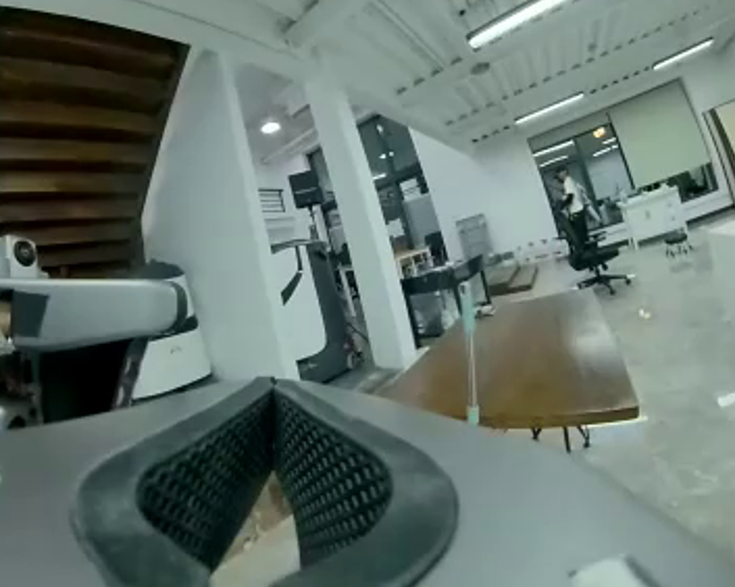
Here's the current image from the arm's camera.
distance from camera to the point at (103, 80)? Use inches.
46.8 in

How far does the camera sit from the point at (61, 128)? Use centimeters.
121.2 cm

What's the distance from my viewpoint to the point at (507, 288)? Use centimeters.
501.6 cm

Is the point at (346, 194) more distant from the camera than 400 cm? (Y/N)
N

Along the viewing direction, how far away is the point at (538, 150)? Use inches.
201.9 in

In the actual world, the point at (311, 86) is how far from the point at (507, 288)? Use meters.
4.167 m

